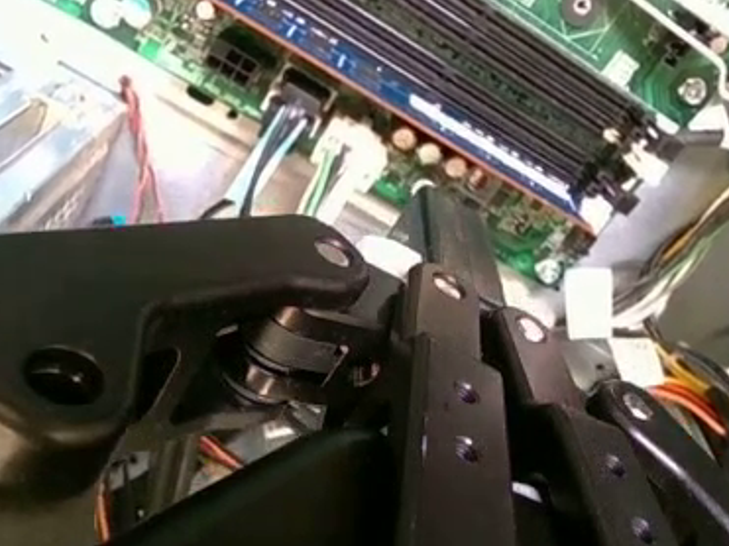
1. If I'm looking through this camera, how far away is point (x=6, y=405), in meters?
0.064 meters
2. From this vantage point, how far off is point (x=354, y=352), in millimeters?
113 millimeters
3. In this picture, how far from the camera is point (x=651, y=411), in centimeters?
11.9 centimeters
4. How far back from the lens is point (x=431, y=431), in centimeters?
8.4 centimeters
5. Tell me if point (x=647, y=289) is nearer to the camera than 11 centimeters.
no
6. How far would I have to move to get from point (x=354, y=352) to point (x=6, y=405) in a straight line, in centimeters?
5.6 centimeters
